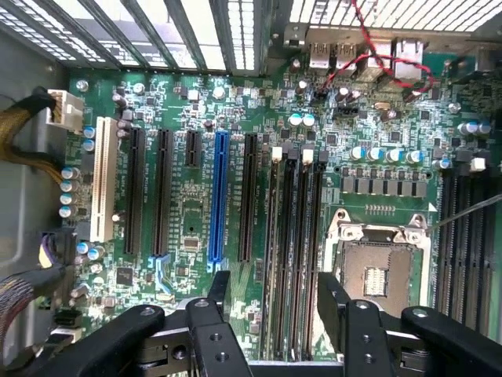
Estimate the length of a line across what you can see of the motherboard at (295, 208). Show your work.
Real size: about 29.2 cm
Opposite edges: (61, 214), (470, 204)
Size in the image = sqrt((470 - 61)^2 + (214 - 204)^2) = 409 px
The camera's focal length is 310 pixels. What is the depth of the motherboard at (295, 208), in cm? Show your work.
Distance from the camera = focal length * real size / size in the image = 310 * 29.2 / 409 = 22.1 cm
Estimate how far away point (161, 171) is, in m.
0.218
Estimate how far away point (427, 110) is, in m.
0.222
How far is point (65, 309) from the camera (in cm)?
22.5
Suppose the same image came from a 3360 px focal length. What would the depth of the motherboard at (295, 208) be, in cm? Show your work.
Distance from the camera = focal length * real size / size in the image = 3360 * 29.2 / 409 = 239.9 cm
